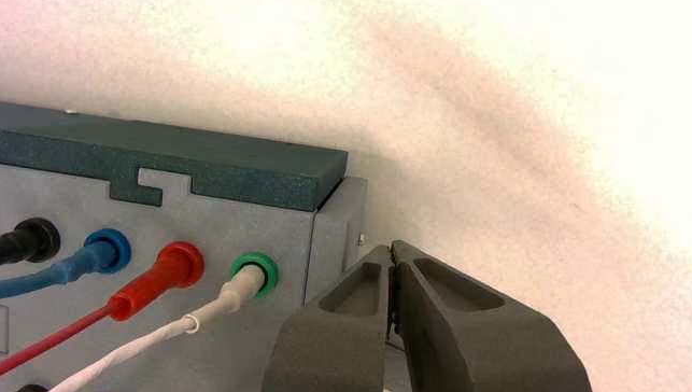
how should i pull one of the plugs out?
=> grip it by the stiff plug body rather than the cable and pull it straight out.
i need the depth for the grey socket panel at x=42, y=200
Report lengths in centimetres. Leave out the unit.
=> 15
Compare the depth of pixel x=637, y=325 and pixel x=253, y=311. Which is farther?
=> pixel x=637, y=325
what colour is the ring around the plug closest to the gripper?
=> green
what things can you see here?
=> a grey box with a dark lid-like top, several plugs with cables, a pale surface and the dark gripper jaws.
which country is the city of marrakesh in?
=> morocco
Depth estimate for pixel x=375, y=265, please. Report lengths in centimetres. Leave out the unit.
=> 11
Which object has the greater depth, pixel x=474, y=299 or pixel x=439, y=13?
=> pixel x=439, y=13
